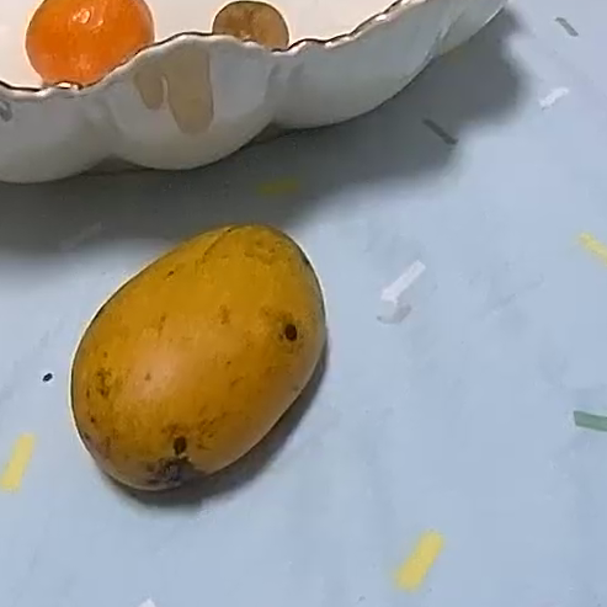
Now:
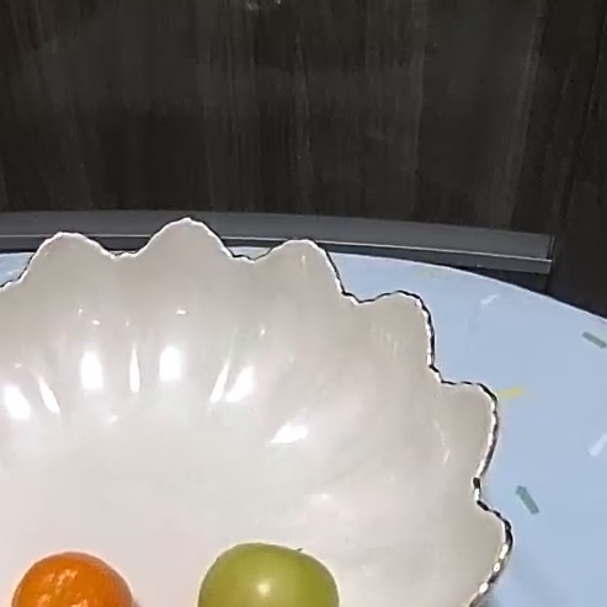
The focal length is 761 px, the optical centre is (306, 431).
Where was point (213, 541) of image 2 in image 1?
hidden
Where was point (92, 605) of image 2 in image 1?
[110, 4]
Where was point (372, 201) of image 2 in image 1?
out of view
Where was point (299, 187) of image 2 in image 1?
out of view
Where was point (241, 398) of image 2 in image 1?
out of view
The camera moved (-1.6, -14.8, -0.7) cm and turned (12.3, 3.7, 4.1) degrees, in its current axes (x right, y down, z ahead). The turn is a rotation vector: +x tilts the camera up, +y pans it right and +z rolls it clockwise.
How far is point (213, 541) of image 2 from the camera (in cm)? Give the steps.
Match in image 1: hidden, so can't triangulate
Estimated depth ~ 31.1 cm
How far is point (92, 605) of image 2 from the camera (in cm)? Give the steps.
Match in image 1: (110, 4)
Lens distortion: too large to triangulate
Estimated depth ~ 24.9 cm
